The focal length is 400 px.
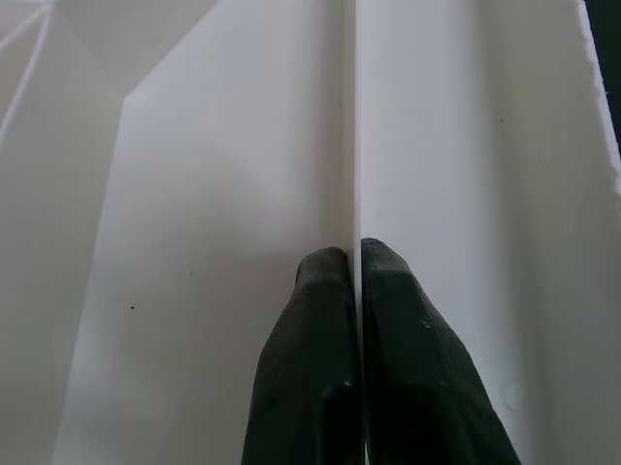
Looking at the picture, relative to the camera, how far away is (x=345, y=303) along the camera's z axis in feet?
0.22

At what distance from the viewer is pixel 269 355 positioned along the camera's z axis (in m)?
0.06

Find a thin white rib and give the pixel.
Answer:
(351, 116)

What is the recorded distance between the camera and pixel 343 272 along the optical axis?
0.07 meters

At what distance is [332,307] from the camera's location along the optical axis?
0.06 metres
